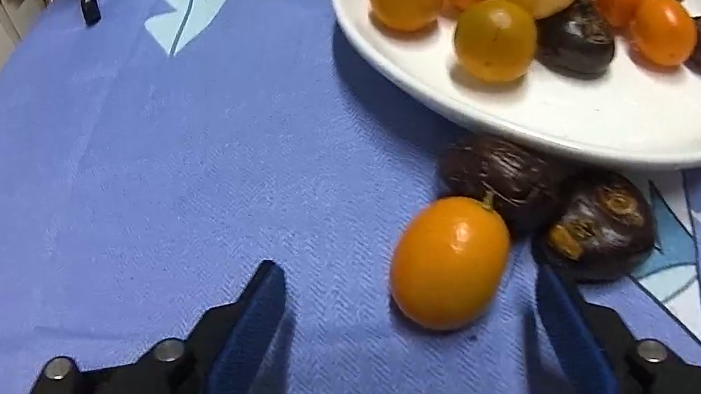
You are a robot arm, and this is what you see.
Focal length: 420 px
1. If someone dragged the white plate at pixel (639, 118) to the orange fruit at pixel (450, 255), would that drag bring the object closer to the camera or farther from it?
Closer.
2. Going by the photo, to move the orange fruit at pixel (450, 255) to where the white plate at pixel (639, 118) is, would you go right or left?
Right.
3. Given the white plate at pixel (639, 118), is the orange fruit at pixel (450, 255) down or up from it in the picture?
Down.
4. In this gripper camera view, is the orange fruit at pixel (450, 255) narrow enough to fit between fingers that open to 0.51 in? (Y/N)
N.
